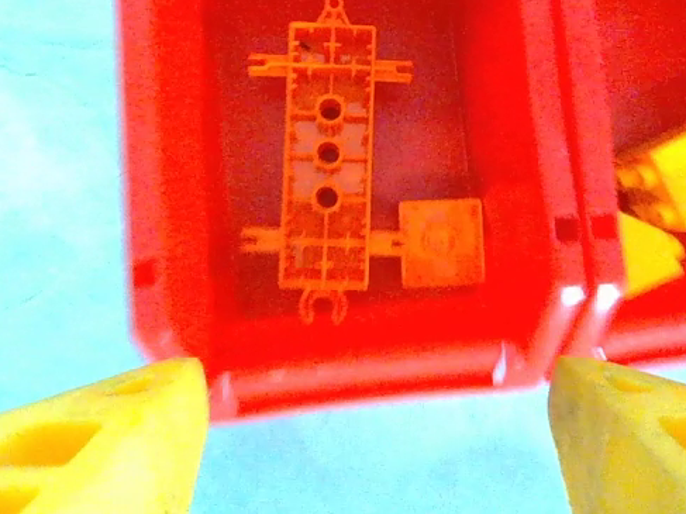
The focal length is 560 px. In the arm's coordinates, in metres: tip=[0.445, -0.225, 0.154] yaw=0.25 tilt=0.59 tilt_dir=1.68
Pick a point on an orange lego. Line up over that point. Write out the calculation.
Orange lego: pixel (326, 241)
Spot straight below the gripper: (346, 315)
Error right in the picture ≈ -0.008 m
Error up in the picture ≈ 0.027 m
Picture right, in the arm's axes = (cos(yaw), sin(yaw)) = (cos(0.25), sin(0.25)) = (0.969, 0.247)
Picture up, in the arm's axes = (-sin(yaw), cos(yaw)) = (-0.247, 0.969)
Move = error right × picture right + error up × picture up = -0.008 × (0.969, 0.247) + 0.027 × (-0.247, 0.969) = (-0.014, 0.024) m
Target = tip + move = (0.445, -0.225) + (-0.014, 0.024) = (0.431, -0.201) m
Length of the move = √((-0.014)² + 0.024²) = 0.028 m
Lined up already (within 0.02 m)? 0.028 ≥ 0.02, so no
